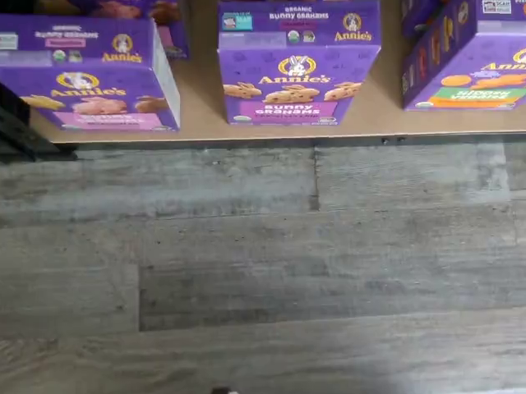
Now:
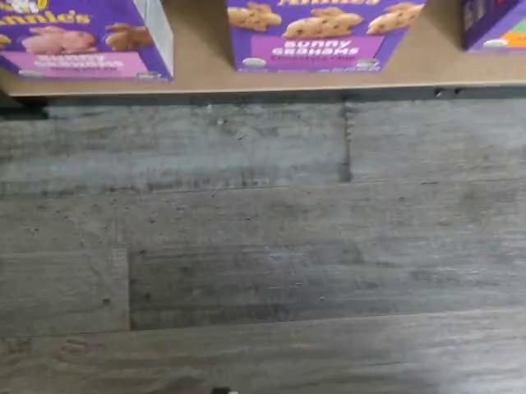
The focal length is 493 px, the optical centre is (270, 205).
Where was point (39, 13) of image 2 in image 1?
[91, 89]
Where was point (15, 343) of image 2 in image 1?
[44, 343]
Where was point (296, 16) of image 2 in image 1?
[272, 90]
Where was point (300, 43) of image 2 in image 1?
[276, 106]
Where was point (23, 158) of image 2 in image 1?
[54, 191]
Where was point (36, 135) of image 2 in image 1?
[66, 172]
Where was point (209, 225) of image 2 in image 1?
[204, 245]
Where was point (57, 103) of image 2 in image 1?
[85, 148]
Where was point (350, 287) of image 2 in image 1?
[318, 295]
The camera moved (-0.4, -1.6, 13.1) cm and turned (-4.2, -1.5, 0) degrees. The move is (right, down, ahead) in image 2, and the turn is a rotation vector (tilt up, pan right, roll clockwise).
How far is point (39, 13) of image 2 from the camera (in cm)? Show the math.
Same point in image 1: (91, 89)
Lens distortion: small
With the camera's turn undone = (91, 89) rotated by (4.2, 1.5, 0) degrees = (102, 51)
Shift in x = 102 - 39 = 63 px
Pixels from centre = 102 - 270 = -168 px
Depth = (focal length · move right - pixels from centre · move ahead) / shift = (493 · (-0.4) - (-168) · 13.1) / 63 = (-197.2 - (-2200.8)) / 63 = 2003.6 / 63 = 31.8 cm
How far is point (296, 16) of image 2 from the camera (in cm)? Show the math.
Same point in image 1: (272, 90)
Lens distortion: small
With the camera's turn undone = (272, 90) rotated by (4.2, 1.5, 0) degrees = (285, 51)
Shift in y = 51 - 16 = 35 px
Pixels from centre = 51 - 205 = -154 px
Depth = (focal length · move down - pixels from centre · move ahead) / shift = (493 · (-1.6) - (-154) · 13.1) / 35 = (-788.8 - (-2017.4)) / 35 = 1228.6 / 35 = 35.1 cm
